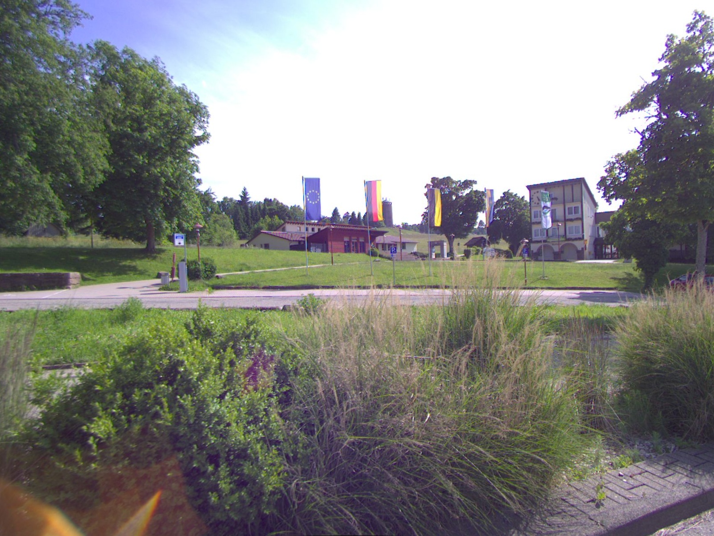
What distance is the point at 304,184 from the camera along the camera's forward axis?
32532mm

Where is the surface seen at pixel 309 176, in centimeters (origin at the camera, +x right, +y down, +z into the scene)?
(-355, -652, 3267)

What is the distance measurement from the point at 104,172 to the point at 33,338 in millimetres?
28435

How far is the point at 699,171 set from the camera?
13295mm

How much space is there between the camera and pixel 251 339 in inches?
307

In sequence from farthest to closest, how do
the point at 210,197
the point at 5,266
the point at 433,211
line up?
the point at 210,197, the point at 433,211, the point at 5,266

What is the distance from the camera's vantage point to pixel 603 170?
14172 mm

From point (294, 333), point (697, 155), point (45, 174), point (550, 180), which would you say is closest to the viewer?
point (294, 333)

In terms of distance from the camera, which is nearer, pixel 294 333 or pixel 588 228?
pixel 294 333

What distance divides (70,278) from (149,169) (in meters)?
8.58

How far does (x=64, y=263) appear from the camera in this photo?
93.6 ft

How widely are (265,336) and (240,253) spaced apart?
36.0 meters

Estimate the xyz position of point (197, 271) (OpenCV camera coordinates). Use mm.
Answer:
(-10072, 214, 27532)

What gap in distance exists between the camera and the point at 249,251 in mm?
44764

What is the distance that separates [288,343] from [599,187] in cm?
1211

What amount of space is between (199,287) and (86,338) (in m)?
17.7

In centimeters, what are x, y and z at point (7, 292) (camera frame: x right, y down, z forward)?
(-1597, 107, 1988)

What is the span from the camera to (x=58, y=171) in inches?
1012

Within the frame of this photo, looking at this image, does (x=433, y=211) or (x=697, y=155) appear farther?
(x=433, y=211)

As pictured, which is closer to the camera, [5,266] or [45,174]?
[45,174]

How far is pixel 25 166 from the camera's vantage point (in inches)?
874

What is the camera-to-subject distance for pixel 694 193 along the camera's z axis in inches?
528

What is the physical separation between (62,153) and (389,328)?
90.7 feet
